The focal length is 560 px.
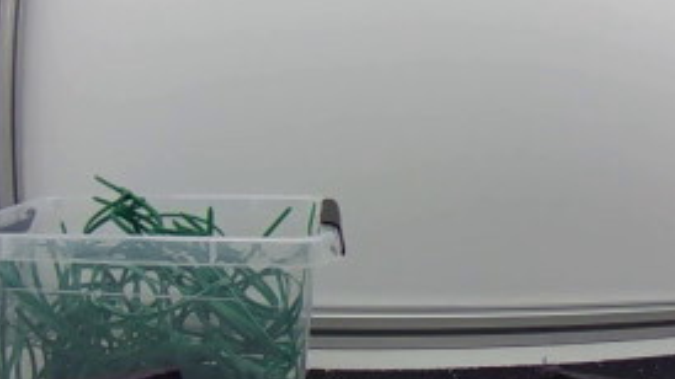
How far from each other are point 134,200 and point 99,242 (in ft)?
0.509

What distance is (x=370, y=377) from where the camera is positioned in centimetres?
49.0

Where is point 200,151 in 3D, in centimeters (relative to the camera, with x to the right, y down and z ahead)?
(-15.3, -4.4, 61.3)

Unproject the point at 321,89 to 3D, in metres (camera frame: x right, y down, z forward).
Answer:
(-0.018, -0.110, 0.606)

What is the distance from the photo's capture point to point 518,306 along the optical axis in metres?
0.629

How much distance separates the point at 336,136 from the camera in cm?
61.4

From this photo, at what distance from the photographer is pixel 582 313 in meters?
0.606

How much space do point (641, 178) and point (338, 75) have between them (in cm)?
39.3

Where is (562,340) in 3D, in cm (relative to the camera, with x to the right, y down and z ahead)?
(26.3, 17.4, 59.8)

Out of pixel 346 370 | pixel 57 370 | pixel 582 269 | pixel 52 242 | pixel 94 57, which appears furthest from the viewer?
pixel 582 269

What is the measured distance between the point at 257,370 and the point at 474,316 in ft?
1.100

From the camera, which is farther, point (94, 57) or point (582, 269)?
point (582, 269)

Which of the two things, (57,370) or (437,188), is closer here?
(57,370)

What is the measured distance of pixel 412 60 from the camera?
604 mm

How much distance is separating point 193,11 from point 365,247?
1.089 feet

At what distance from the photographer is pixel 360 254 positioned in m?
0.631

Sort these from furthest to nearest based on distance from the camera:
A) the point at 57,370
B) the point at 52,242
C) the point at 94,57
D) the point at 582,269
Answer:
the point at 582,269 → the point at 94,57 → the point at 57,370 → the point at 52,242

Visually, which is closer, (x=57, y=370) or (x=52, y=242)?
(x=52, y=242)

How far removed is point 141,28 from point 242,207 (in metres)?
0.266

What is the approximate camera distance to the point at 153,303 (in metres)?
0.326

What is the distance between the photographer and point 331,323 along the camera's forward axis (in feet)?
1.962

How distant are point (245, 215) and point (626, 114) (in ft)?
1.532

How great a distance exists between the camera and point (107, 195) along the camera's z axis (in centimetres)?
61.2
